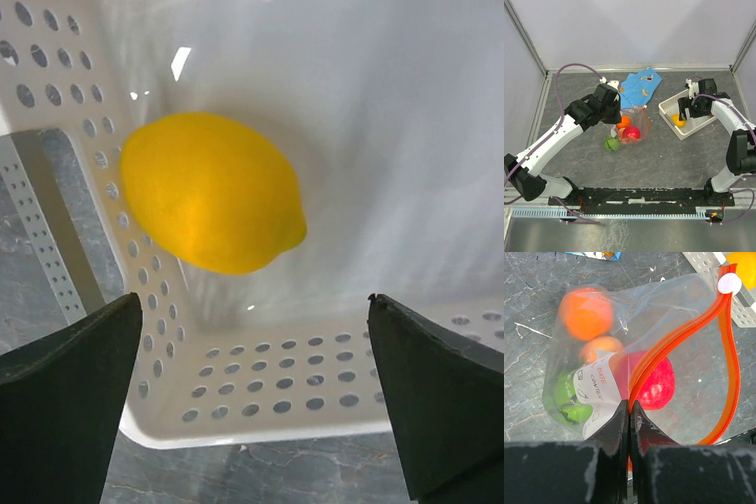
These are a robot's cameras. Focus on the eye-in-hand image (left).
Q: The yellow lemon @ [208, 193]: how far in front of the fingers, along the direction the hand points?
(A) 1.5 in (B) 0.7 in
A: (A) 1.5 in
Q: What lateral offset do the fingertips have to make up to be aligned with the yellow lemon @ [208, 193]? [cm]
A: Left 1.8 cm.
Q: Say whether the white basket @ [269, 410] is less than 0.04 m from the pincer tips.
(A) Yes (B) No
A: (B) No
